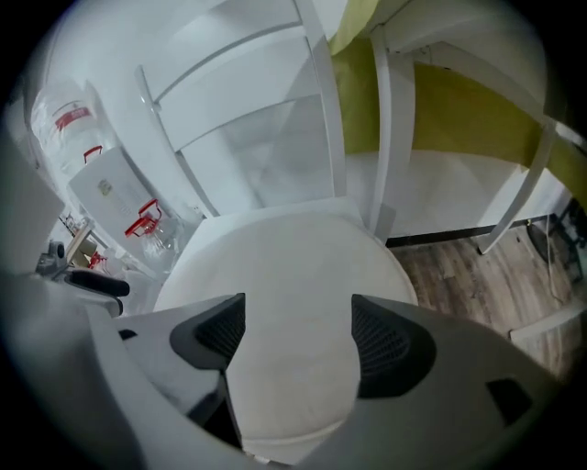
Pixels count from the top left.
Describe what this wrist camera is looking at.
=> The camera looks down at a chair with a pale seat and a slatted back, with the gripper's two jaws open in front of it. Clear plastic bottles with red handles stand to the left. On the right there is hanging cloth, pale furniture legs and a patch of wood-look floor.
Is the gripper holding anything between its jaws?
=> No, nothing
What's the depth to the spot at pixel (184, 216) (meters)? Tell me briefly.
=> Looks like 0.581 m.
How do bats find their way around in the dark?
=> Many bats make high-pitched calls and listen for the echoes that bounce back.
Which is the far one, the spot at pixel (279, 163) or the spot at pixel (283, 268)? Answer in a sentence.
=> The spot at pixel (279, 163) lies farther out.
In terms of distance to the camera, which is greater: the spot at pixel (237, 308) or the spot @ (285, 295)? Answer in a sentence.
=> It would be the spot @ (285, 295).
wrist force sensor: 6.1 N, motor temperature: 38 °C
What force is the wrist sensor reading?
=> 6.1 N
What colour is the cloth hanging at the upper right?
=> Yellow-green
